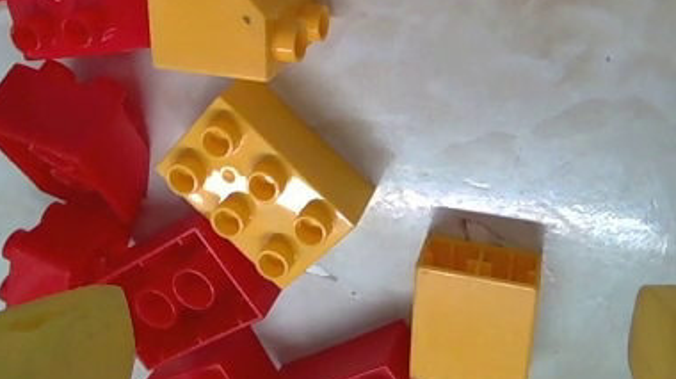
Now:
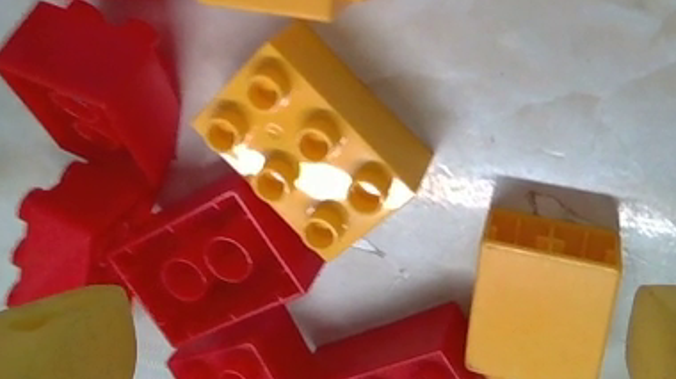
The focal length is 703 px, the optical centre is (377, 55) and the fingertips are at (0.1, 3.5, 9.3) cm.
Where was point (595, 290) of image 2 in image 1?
[518, 307]
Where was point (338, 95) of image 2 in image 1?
[284, 141]
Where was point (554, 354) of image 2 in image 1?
[487, 366]
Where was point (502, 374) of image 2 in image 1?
out of view
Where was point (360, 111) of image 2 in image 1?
[304, 154]
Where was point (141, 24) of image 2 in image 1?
[108, 81]
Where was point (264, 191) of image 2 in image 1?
[221, 227]
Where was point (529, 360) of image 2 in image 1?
[466, 372]
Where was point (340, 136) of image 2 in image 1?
[286, 177]
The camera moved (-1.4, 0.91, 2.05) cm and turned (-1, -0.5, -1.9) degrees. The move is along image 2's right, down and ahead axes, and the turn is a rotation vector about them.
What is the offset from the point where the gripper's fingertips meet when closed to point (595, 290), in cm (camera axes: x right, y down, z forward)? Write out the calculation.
In image 1: (518, 307)
Lens distortion: small
Without the rotation = (518, 307) rotated by (1, 0.5, 1.9) degrees = (515, 298)
Disparity in x = 515 − 595 = -80 px
Pixels from centre = 515 − 377 = 138 px
Depth = (focal length × move right − pixels from centre × move ahead) / disparity = (703 × (-1.4) − 138 × 2.05) / (-80) = (-984.2 − 282.9) / (-80) = -1267.1 / (-80) = 15.8 cm
Right of the camera = (x − centre x) × depth / focal length = (595 − 377) × 15.8 / 703 = 4.9 cm
Down from the camera = (y − centre y) × depth / focal length = (290 − 55) × 15.8 / 703 = 5.3 cm
Offset = (right, down, depth) − fingertips = (4.9, 5.3, 15.8) − (0.1, 3.5, 9.3) = (4.8, 1.8, 6.5) cm
Between the fingers? no
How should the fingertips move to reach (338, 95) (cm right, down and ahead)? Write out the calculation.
In image 1: (284, 141)
Lens distortion: small
Without the rotation = (284, 141) rotated by (1, 0.5, 1.9) degrees = (288, 125)
Disparity in x = 288 − 338 = -50 px
Pixels from centre = 288 − 377 = -89 px
Depth = (focal length × move right − pixels from centre × move ahead) / disparity = (703 × (-1.4) − (-89) × 2.05) / (-50) = (-984.2 − (-182.45)) / (-50) = -801.75 / (-50) = 16.0 cm
Right of the camera = (x − centre x) × depth / focal length = (338 − 377) × 16.0 / 703 = -0.9 cm
Down from the camera = (y − centre y) × depth / focal length = (95 − 55) × 16.0 / 703 = 0.9 cm
Offset = (right, down, depth) − fingertips = (-0.9, 0.9, 16.0) − (0.1, 3.5, 9.3) = (-1.0, -2.6, 6.7) cm
Between the fingers? no
